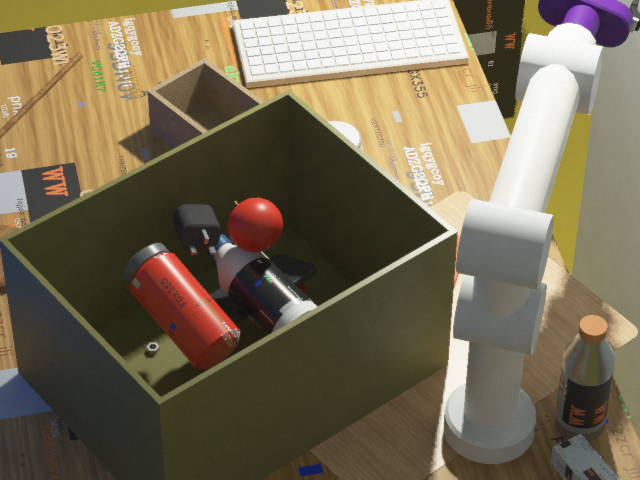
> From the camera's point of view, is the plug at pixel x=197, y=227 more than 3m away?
no
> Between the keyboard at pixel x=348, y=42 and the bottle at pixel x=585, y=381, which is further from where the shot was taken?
the keyboard
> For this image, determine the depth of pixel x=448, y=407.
2.40m
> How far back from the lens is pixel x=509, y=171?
2.25m
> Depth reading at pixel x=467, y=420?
2.39m
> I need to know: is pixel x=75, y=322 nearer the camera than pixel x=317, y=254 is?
yes
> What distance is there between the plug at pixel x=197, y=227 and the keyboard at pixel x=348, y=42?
0.56m
